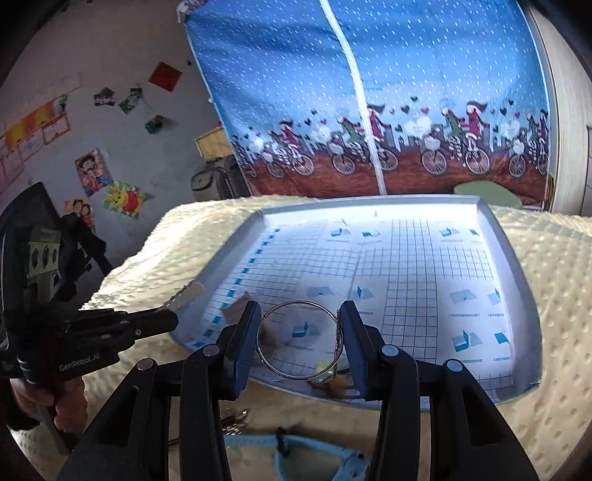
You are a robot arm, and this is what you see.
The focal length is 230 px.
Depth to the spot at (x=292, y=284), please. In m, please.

It's about 0.253m away.

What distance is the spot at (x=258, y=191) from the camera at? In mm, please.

1275mm or so.

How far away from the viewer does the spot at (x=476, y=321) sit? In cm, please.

14.4cm.

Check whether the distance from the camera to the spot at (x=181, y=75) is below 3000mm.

Yes

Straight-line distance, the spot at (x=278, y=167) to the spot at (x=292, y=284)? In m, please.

0.923m

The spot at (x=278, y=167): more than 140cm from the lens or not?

No

